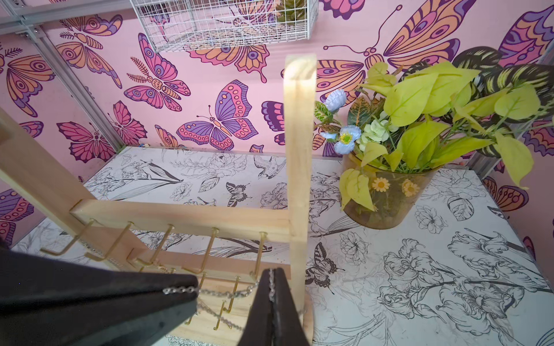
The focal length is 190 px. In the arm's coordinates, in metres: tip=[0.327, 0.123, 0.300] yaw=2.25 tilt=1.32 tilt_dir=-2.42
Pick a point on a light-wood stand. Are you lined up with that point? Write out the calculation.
Light-wood stand: at (97, 221)
Spot straight below the gripper: below the image
Gap right in the image ≈ -0.168 m
Gap up in the image ≈ 0.065 m
Image right, in the arm's axes = (cos(yaw), sin(yaw)) = (cos(2.25), sin(2.25)) = (-0.628, 0.778)
Image up, in the arm's axes = (-sin(yaw), cos(yaw)) = (-0.778, -0.628)
Move = gap right · image right + gap up · image up = -0.168 · (-0.628, 0.778) + 0.065 · (-0.778, -0.628) = (0.055, -0.172) m
Goal = tip + move = (0.327, 0.123) + (0.055, -0.172) = (0.382, -0.049) m
Length of the move = √(0.055² + (-0.172)²) = 0.181 m
Lined up (within 0.02 m)? 0.181 ≥ 0.02, so no
